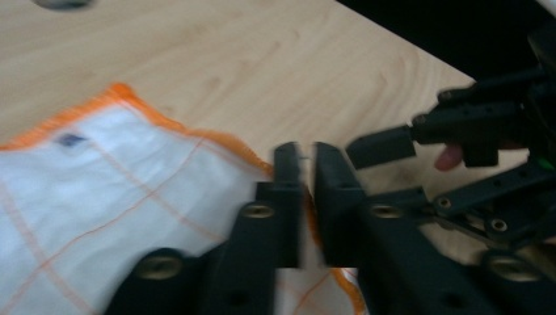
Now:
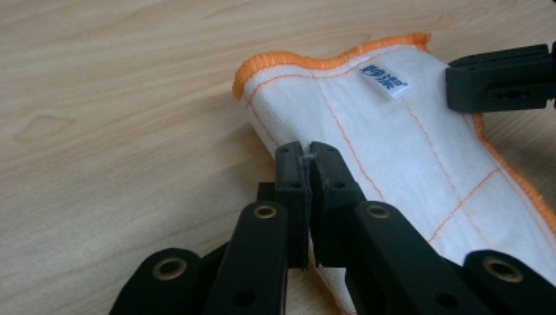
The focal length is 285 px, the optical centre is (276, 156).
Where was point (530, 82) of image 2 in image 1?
moved
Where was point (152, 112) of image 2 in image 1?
out of view
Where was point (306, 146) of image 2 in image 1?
moved
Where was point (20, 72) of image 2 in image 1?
out of view
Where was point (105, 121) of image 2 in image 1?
out of view
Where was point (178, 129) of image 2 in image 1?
out of view
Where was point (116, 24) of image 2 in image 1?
out of view
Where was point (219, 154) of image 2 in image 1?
out of view
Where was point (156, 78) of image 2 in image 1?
out of view
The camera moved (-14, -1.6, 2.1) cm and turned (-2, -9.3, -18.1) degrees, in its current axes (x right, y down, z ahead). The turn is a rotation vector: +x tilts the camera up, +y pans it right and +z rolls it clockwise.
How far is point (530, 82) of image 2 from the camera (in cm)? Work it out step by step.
Match in image 1: it moved, so can't triangulate
Estimated depth ≈ 12.5 cm
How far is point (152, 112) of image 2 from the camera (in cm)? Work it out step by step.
Match in image 1: out of view, so can't triangulate
Estimated depth ≈ 13.3 cm
